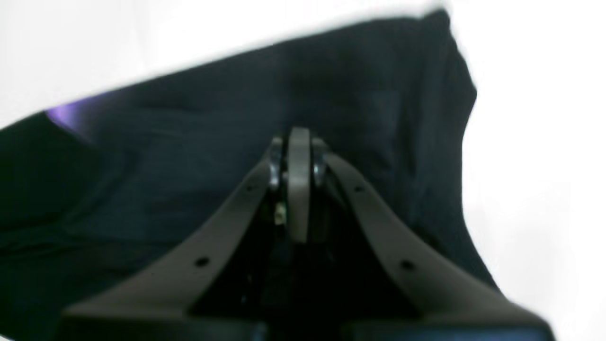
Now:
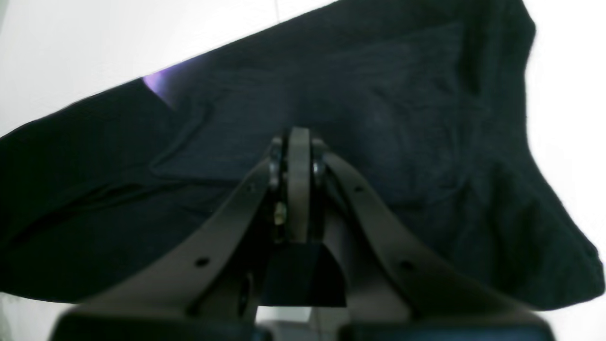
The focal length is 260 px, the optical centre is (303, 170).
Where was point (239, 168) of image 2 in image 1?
[119, 227]
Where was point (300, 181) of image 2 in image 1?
moved
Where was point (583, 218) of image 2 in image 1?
hidden
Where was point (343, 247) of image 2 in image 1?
on the gripper
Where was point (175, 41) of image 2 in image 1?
[50, 78]
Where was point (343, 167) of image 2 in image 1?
on the gripper
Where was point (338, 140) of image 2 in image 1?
[221, 197]
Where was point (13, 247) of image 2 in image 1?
out of view
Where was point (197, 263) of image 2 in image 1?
on the gripper
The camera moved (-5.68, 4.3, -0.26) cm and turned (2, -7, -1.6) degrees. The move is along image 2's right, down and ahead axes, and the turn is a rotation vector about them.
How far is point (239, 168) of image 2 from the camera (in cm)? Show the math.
Same point in image 1: (119, 227)
Lens distortion: small
Corrected for the turn = (119, 227) rotated by (-2, 7, 1.6) degrees = (160, 228)
Disparity in x = 160 - 239 = -79 px
Pixels from centre = 160 - 303 = -143 px
Depth = (focal length · move right - pixels from centre · move ahead) / disparity = (260 · (-5.68) - (-143) · (-0.26)) / (-79) = (-1476.8 - 37.18) / (-79) = -1513.98 / (-79) = 19.2 cm
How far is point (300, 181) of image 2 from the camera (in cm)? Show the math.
Same point in image 1: it moved, so can't triangulate
Depth ≈ 9.7 cm
